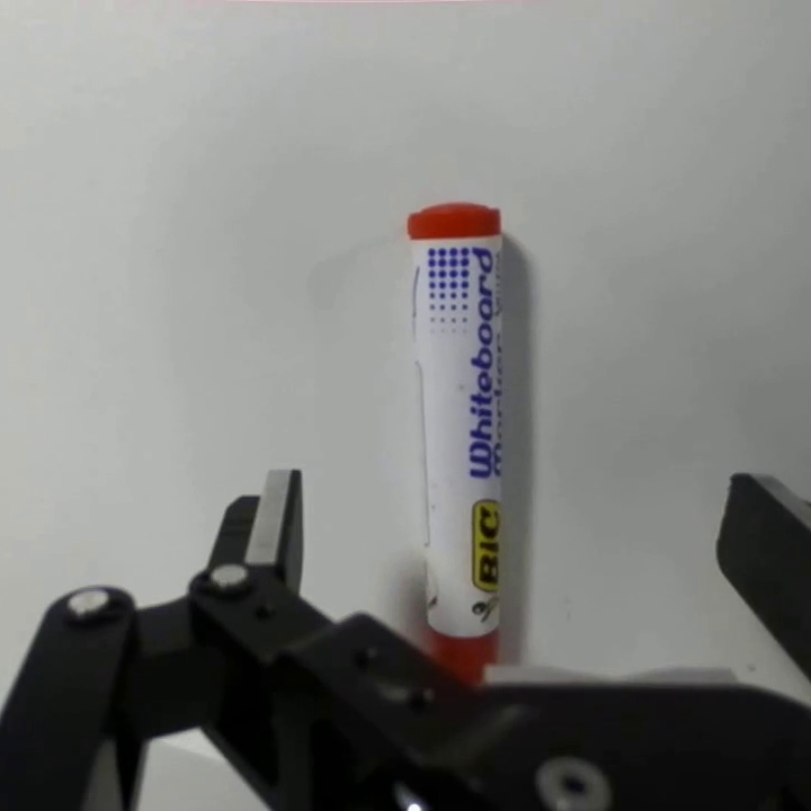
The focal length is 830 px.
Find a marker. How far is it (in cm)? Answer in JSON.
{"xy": [457, 416], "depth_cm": 17.9}
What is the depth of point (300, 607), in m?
0.11
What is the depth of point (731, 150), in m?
0.18
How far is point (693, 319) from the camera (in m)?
0.19
